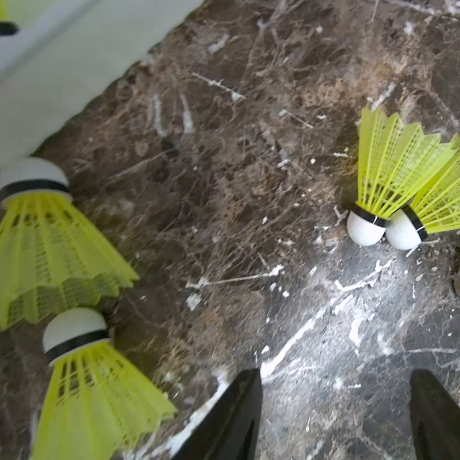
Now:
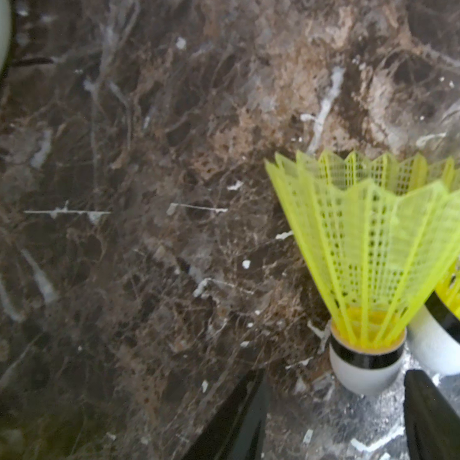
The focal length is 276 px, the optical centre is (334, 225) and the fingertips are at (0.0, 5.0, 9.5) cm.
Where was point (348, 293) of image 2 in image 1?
[382, 176]
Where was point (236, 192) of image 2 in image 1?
[321, 120]
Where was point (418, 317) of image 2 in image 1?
[398, 215]
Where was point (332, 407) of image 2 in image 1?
[331, 259]
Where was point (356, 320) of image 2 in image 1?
[377, 194]
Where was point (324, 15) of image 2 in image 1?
[395, 54]
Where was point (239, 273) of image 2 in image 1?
[307, 164]
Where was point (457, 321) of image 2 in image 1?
[417, 218]
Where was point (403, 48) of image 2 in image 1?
[425, 89]
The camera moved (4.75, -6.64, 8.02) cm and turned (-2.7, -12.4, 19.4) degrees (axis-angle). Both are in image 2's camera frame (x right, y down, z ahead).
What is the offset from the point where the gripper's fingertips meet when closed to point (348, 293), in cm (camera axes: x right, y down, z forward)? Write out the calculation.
In image 1: (382, 176)
Lens distortion: small
Corrected for the turn = (382, 176) rotated by (2.7, 12.4, -19.4) degrees = (423, 135)
Parallax in y = 135 − 293 = -158 px
Pixels from centre = 135 − 225 = -90 px
Depth = (focal length × move down − pixels from centre × move ahead) / parallax = (276 × (-6.64) − (-90) × 8.02) / (-158) = (-1832.64 − (-721.8)) / (-158) = -1110.84 / (-158) = 7.0 cm
Right of the camera = (x − centre x) × depth / focal length = (348 − 334) × 7.0 / 276 = 0.4 cm
Down from the camera = (y − centre y) × depth / focal length = (293 − 225) × 7.0 / 276 = 1.7 cm
From the fingertips = (right, down, depth) − fingertips = (0.4, 1.7, 7.0) − (0.0, 5.0, 9.5) = (0.4, -3.3, -2.5) cm
Would the fingertips close on that exact spot? no
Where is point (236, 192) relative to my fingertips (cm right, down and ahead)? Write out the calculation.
In image 1: (321, 120)
Lens distortion: small
Corrected for the turn = (321, 120) rotated by (2.7, 12.4, -19.4) degrees = (343, 106)
Parallax in x = 343 − 236 = 107 px
Pixels from centre = 343 − 334 = 9 px
Depth = (focal length × move right − pixels from centre × move ahead) / parallax = (276 × 4.75 − 9 × 8.02) / 107 = (1311 − 72.18) / 107 = 1238.82 / 107 = 11.6 cm
Right of the camera = (x − centre x) × depth / focal length = (236 − 334) × 11.6 / 276 = -4.1 cm
Down from the camera = (y − centre y) × depth / focal length = (192 − 225) × 11.6 / 276 = -1.4 cm
From the fingertips = (right, down, depth) − fingertips = (-4.1, -1.4, 11.6) − (0.0, 5.0, 9.5) = (-4.1, -6.4, 2.1) cm
Would the fingertips close on that exact spot? no
